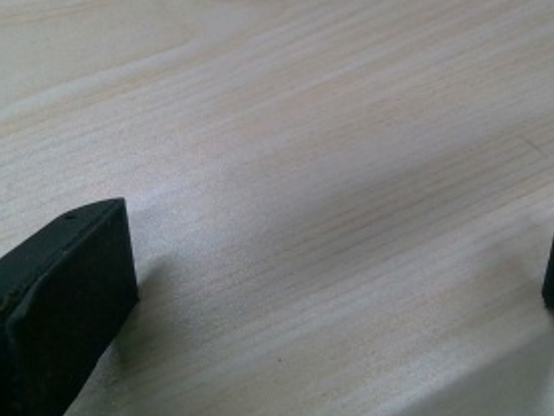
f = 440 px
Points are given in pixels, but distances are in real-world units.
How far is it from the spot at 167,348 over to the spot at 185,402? 0.012 meters
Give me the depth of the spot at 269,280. 0.103 meters
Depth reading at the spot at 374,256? 0.103 meters
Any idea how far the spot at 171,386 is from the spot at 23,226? 0.055 meters
